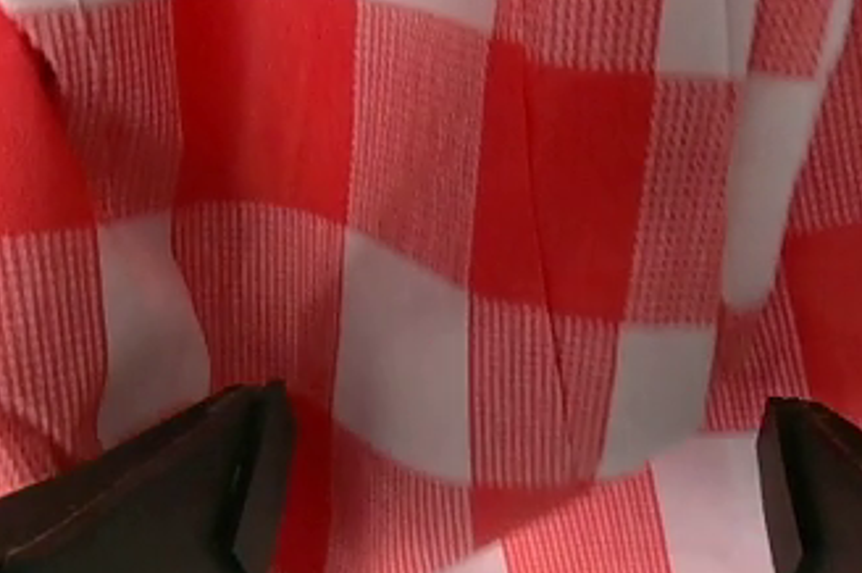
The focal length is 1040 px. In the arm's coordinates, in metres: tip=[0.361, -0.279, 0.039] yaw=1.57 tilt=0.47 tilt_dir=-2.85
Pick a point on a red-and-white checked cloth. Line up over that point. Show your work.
Red-and-white checked cloth: at (534, 61)
Going straight down, the gripper lands at: (517, 416)
Gap right in the image ≈ 0.005 m
Gap up in the image ≈ 0.053 m
Image right, in the arm's axes = (cos(yaw), sin(yaw)) = (cos(1.57), sin(1.57)) = (0.001, 1.000)
Image up, in the arm's axes = (-sin(yaw), cos(yaw)) = (-1.000, 0.001)
Move = gap right × image right + gap up × image up = 0.005 × (0.001, 1.000) + 0.053 × (-1.000, 0.001) = (-0.053, 0.005) m
Goal = tip + move = (0.361, -0.279) + (-0.053, 0.005) = (0.308, -0.274) m
Distance to move = √((-0.053)² + 0.005²) = 0.053 m
Lined up to begin with (within 0.02 m)? 0.053 ≥ 0.02, so no
